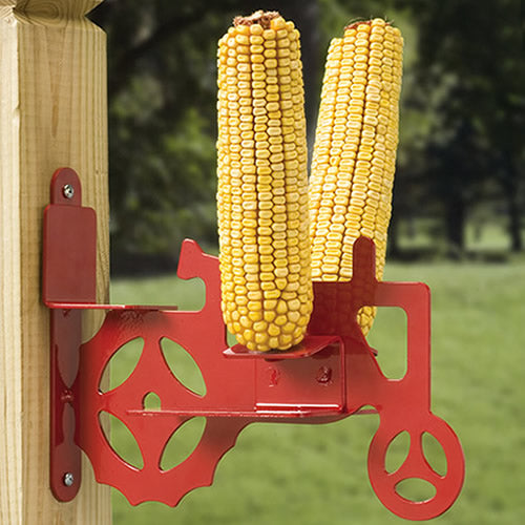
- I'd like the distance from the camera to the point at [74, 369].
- 876mm or so.
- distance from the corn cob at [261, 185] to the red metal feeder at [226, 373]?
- About 139mm, straight-line.
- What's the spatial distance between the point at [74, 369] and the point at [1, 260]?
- Roughly 80mm.
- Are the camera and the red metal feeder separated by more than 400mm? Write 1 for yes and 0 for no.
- 1
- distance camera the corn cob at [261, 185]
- 761mm, roughly.
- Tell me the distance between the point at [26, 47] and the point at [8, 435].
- About 233mm.
